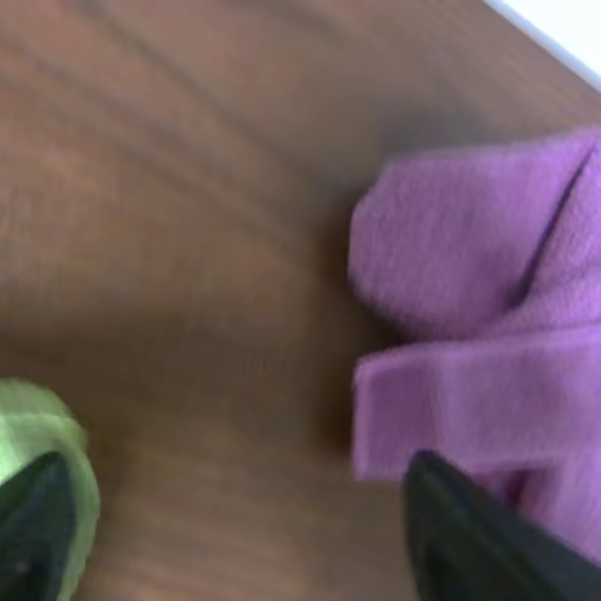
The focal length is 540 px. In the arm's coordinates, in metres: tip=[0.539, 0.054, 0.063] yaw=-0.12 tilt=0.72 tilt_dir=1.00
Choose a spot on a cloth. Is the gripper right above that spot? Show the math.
Cloth: at (571, 376)
Going straight down, the gripper lands at: (146, 463)
Gap right in the image ~ 0.126 m
Gap up in the image ~ 0.026 m
Image right, in the arm's axes = (cos(yaw), sin(yaw)) = (cos(-0.12), sin(-0.12)) = (0.993, -0.120)
Image up, in the arm's axes = (-sin(yaw), cos(yaw)) = (0.120, 0.993)
Move = gap right * image right + gap up * image up = 0.126 * (0.993, -0.120) + 0.026 * (0.120, 0.993) = (0.128, 0.011) m
Target = tip + move = (0.539, 0.054) + (0.128, 0.011) = (0.667, 0.065) m
Length of the move = sqrt(0.128**2 + 0.011**2) = 0.128 m
Lined up (within 0.02 m)? 0.128 >= 0.02, so no
